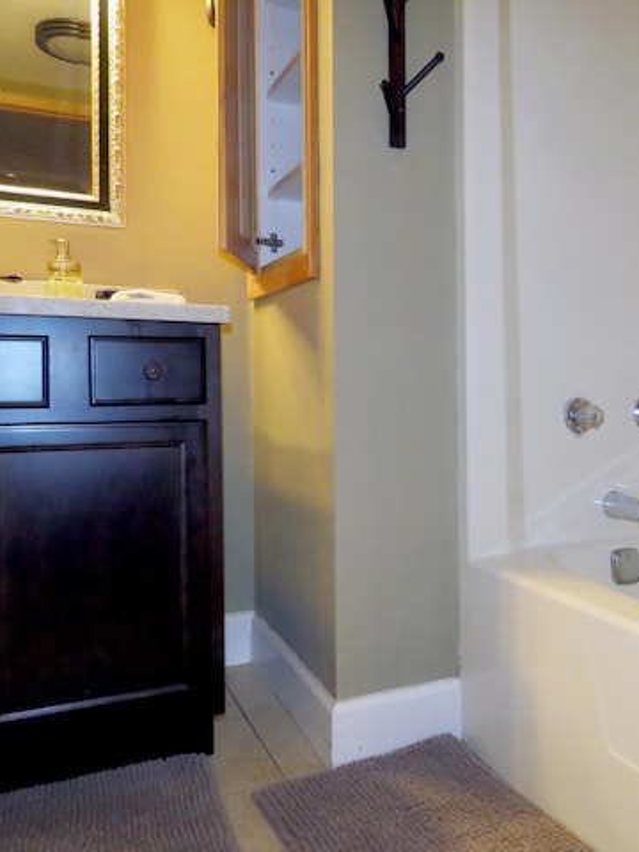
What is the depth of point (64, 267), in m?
1.564
